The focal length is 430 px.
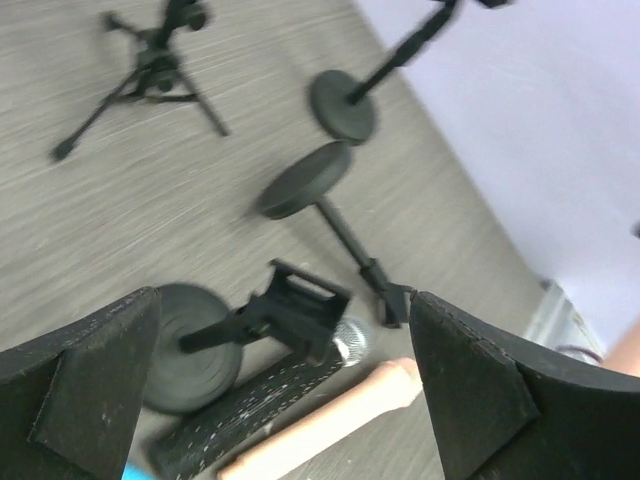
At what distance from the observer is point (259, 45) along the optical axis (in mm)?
539

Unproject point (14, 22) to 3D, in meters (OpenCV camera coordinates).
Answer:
(-0.279, -0.199, 0.373)

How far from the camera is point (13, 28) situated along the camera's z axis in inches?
14.59

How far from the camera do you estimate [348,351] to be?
1.396 ft

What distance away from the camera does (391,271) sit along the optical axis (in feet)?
1.788

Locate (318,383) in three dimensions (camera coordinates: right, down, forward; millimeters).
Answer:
(-2, 135, 405)

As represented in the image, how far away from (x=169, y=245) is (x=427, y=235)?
35.7 centimetres

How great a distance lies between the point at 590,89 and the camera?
23.01 inches

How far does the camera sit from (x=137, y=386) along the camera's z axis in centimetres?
12.2

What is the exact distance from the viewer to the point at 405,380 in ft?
1.479

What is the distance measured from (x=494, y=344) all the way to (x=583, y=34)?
24.36 inches

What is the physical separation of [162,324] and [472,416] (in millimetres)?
316

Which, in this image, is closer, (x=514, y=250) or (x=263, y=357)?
(x=263, y=357)

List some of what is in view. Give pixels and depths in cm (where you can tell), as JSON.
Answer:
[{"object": "ring mount", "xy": [297, 318]}, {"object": "round-base stand", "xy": [187, 345], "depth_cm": 34.6}]

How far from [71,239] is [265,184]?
0.206 meters

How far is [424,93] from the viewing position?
713mm

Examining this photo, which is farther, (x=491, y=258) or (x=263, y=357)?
(x=491, y=258)
